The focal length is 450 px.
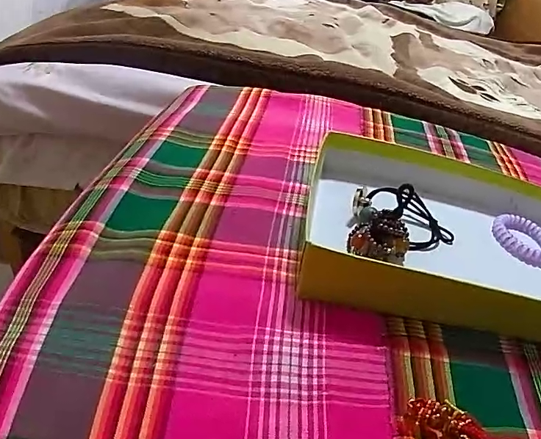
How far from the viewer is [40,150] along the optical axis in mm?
584

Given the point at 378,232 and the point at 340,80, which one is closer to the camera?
the point at 378,232

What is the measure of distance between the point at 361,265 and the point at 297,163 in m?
0.16

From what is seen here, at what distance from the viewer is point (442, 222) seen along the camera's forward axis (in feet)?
0.99

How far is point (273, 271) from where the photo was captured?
24.2cm

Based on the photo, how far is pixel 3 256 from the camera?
2.554 ft

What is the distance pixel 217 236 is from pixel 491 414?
0.577 feet

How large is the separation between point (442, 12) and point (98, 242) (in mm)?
2457

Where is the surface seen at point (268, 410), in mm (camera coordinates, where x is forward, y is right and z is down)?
(173, -2, 77)

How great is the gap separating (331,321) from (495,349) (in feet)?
0.30

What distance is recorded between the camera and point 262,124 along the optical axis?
15.98 inches

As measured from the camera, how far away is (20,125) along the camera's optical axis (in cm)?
56.3

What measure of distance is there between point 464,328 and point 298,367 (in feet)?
0.32

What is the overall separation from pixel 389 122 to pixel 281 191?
0.639 ft

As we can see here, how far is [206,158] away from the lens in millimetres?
340

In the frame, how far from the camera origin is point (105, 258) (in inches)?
9.28

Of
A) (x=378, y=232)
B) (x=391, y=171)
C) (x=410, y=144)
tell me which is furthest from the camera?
(x=410, y=144)

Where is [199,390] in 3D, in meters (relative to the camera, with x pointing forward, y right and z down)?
(0.177, -0.031, 0.068)

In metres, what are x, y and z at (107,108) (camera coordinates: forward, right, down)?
(0.555, -0.214, -0.153)

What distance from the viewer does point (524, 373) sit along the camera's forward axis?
0.20m

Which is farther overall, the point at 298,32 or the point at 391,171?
the point at 298,32

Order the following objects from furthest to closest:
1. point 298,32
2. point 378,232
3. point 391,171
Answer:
point 298,32
point 391,171
point 378,232

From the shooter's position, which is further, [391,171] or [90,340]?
[391,171]
